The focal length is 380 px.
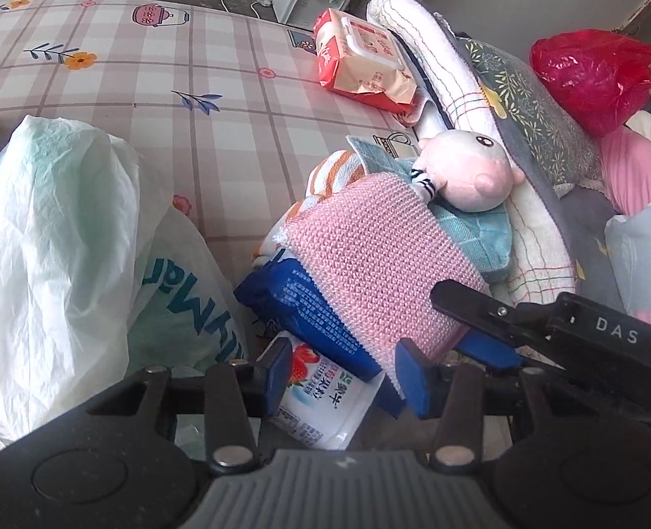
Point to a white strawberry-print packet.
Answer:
(321, 399)

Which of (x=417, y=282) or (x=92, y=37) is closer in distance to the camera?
(x=417, y=282)

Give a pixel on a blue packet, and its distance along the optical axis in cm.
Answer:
(311, 313), 20.4 cm

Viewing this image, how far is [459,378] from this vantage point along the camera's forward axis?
0.290 ft

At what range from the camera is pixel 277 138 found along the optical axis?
0.34m

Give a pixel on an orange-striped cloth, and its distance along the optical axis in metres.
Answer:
(336,171), 0.285 metres

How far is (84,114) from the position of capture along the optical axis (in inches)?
10.25

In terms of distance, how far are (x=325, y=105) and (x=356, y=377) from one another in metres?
0.31

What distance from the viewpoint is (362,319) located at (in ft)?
0.61

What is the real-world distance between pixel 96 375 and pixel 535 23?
2532 mm

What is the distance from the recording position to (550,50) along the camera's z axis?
546 millimetres

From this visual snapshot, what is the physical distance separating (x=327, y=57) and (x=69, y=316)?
0.40m

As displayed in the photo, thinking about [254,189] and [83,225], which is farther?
[254,189]

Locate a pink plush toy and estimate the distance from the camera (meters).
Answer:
[468, 161], 0.304 meters

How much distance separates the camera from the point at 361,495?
0.05 metres

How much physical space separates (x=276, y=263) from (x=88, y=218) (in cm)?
12.2

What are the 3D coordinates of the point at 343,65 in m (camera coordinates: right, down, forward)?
(0.018, -0.220, 0.380)

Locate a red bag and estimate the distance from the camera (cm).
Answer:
(594,70), 49.9 cm

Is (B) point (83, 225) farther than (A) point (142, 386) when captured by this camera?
Yes

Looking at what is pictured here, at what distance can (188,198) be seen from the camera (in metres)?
0.27

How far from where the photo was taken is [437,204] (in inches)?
13.31

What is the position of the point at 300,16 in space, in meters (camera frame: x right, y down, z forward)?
(-0.124, -1.088, 1.406)

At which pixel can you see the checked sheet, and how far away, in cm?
(140, 81), 30.5 cm
